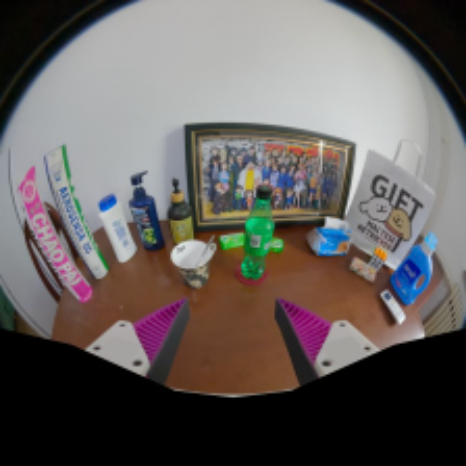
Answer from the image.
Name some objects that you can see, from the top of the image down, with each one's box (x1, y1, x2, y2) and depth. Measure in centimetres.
- framed group photo: [185, 123, 356, 231], 58.1 cm
- dark blue pump bottle: [129, 171, 164, 250], 44.0 cm
- green soda bottle: [241, 185, 275, 279], 36.1 cm
- white bottle: [100, 193, 137, 262], 41.2 cm
- blue tissue pack: [308, 227, 350, 256], 51.7 cm
- patterned paper cup: [171, 239, 216, 289], 45.0 cm
- red coaster: [235, 262, 268, 287], 47.7 cm

